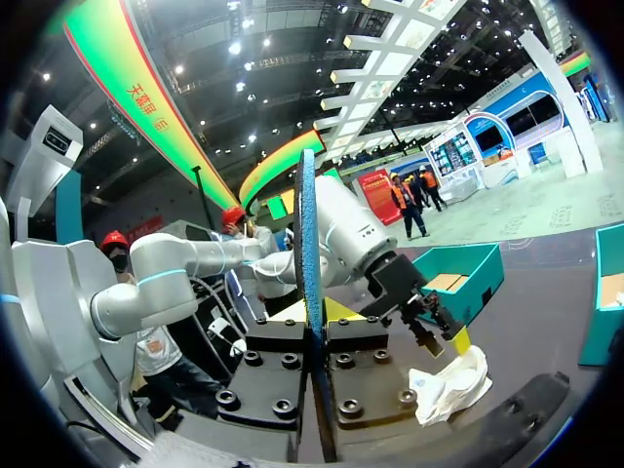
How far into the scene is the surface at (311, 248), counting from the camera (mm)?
103 millimetres

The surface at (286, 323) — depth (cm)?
8.6 centimetres

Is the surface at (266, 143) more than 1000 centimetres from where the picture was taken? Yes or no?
No

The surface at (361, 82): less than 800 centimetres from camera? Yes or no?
Yes

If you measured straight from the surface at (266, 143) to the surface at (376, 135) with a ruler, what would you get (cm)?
465.3 centimetres

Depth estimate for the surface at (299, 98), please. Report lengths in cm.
602.8 centimetres

